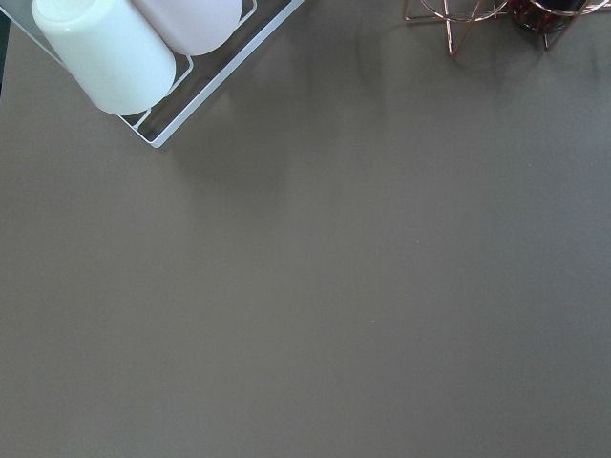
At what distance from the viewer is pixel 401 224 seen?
0.406 m

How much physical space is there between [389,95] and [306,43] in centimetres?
9.9

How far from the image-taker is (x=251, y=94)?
0.437 meters

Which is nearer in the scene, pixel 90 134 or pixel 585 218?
pixel 585 218

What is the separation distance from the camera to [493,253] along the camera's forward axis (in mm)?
397

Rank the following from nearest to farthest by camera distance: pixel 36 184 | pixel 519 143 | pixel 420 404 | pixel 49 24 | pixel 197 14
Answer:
pixel 49 24 → pixel 197 14 → pixel 420 404 → pixel 519 143 → pixel 36 184

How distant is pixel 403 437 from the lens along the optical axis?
377 millimetres

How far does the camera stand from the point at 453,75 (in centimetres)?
42.5

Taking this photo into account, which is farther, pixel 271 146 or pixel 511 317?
pixel 271 146

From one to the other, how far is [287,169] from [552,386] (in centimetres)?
30.0

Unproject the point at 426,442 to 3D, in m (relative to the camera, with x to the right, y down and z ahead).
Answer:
(0.102, 0.178, 0.375)

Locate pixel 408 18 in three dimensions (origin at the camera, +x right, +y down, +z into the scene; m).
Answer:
(0.100, -0.209, 0.435)

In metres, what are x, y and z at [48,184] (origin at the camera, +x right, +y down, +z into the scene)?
(-0.253, -0.046, 0.436)

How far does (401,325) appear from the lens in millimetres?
392

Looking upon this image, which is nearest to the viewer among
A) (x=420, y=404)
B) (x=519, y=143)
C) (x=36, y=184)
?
(x=420, y=404)

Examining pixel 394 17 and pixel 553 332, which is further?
pixel 394 17

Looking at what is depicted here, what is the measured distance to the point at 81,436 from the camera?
39.5 cm

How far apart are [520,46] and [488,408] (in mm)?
336

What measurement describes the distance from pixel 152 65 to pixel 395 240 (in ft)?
0.813

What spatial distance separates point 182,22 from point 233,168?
0.453 feet

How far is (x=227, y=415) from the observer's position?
39.0cm

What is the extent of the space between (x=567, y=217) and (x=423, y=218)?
127 mm

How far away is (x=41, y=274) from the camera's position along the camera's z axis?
422 millimetres
